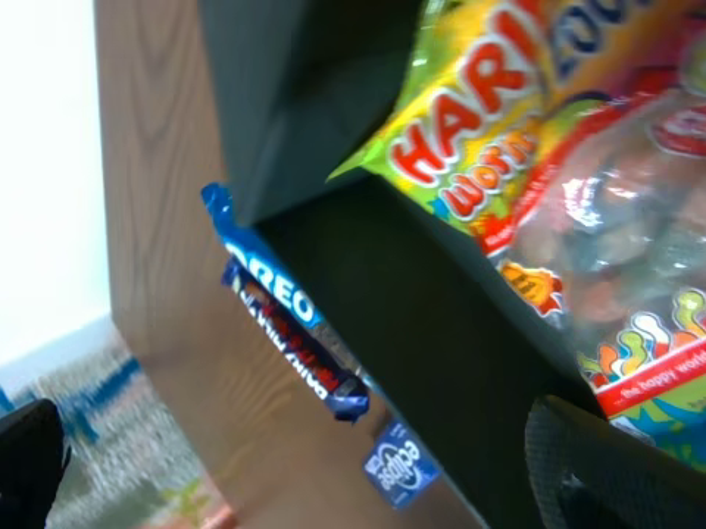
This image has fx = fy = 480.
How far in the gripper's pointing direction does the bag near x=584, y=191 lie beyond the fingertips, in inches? 2.6 in.
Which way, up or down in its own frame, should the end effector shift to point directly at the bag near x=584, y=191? Up.
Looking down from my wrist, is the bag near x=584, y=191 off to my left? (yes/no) No.
